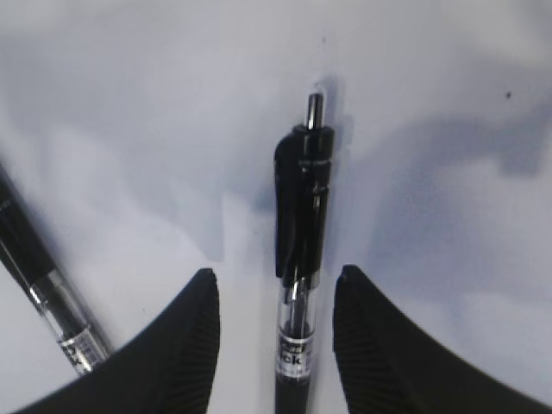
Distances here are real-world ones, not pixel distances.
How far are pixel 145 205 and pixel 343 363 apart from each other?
0.076 meters

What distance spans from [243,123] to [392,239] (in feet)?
0.186

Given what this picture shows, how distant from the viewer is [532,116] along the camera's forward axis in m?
0.111

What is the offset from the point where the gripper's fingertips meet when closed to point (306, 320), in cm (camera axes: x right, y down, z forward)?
(1.0, 1.6, 1.3)

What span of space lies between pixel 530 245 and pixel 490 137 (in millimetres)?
36

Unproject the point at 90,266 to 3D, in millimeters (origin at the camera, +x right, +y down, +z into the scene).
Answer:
(-64, 26, 147)

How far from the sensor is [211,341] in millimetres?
106

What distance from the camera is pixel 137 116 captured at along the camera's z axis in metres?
0.125

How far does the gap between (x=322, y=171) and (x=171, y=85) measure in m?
0.049

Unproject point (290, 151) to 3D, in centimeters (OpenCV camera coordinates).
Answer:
(0.3, -1.1, 11.5)

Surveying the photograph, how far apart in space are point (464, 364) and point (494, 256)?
0.209ft

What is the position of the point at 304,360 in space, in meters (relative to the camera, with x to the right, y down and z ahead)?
(0.009, 0.055, 0.138)

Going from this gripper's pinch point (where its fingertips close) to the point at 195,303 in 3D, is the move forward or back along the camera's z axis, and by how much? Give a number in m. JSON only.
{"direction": "back", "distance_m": 0.027}

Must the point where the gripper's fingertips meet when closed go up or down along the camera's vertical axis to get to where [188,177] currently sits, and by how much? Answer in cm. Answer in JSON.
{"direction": "up", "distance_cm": 2.9}

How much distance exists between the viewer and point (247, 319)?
147 mm

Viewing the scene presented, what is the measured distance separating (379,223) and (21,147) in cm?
11.3

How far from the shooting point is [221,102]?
12.0 cm

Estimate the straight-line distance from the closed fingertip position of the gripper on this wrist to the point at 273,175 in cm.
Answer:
3.0

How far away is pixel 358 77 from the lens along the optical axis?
113mm

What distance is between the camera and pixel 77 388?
65 millimetres

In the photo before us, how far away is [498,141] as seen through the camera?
115mm

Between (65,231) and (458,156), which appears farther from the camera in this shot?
(65,231)

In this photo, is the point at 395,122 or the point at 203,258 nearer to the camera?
the point at 395,122

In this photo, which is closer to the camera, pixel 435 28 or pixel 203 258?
pixel 435 28

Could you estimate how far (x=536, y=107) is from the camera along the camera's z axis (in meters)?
0.110
